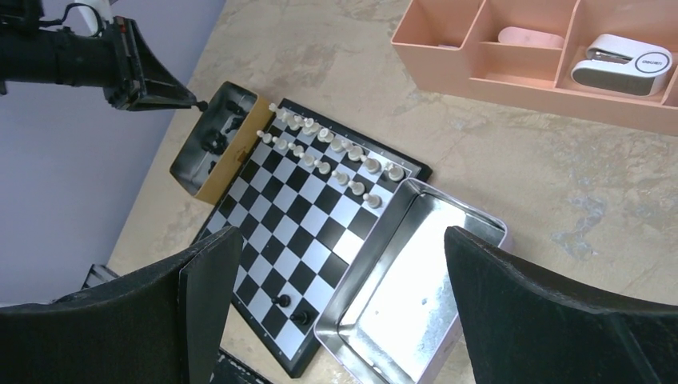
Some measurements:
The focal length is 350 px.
How far away from the fingertips is the checkered board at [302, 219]?
=> 30.5 centimeters
Q: lateral offset of the black pawn at [281, 300] from the end effector's fingertips.
=> 7.5 centimeters to the left
Tell me whether the jaws would still fall short of the black pawn at [281, 300] once pushed 3 centimeters along their axis.
=> Yes
